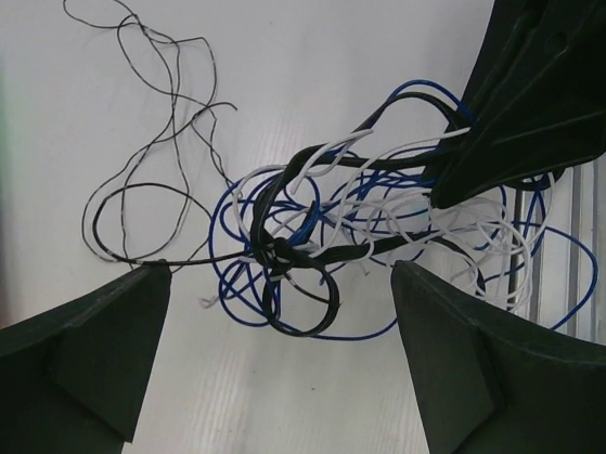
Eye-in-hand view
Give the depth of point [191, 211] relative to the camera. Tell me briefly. Close to 0.347 m.
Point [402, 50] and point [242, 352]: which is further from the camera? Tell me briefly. It would be point [402, 50].
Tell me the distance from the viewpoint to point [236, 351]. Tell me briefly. 0.317 m from the camera.
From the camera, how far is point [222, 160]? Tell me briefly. 0.360 m.
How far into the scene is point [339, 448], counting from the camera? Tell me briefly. Estimated at 0.300 m.
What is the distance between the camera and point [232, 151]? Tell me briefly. That's 0.362 m.
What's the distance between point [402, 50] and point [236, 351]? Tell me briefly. My estimate is 0.304 m.
